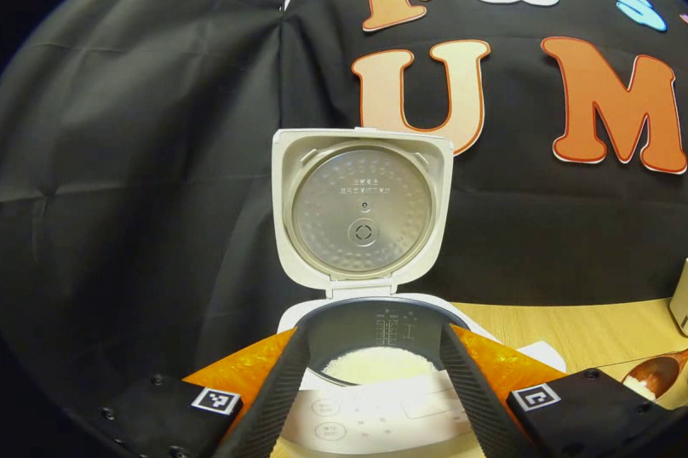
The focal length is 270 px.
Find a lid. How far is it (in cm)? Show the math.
Location: (360, 180)
Endpoints: (273, 212), (446, 212)
Size in pixels = 446 - 273 = 173 px
Actual size ≈ 22.8 cm
Depth = focal length * actual size / size in pixels = 270 * 22.8 / 173 = 35.6 cm
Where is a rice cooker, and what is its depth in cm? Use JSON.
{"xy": [330, 197], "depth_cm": 33.7}
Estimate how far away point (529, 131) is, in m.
0.425
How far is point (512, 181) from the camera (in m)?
0.470
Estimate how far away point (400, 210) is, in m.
0.361
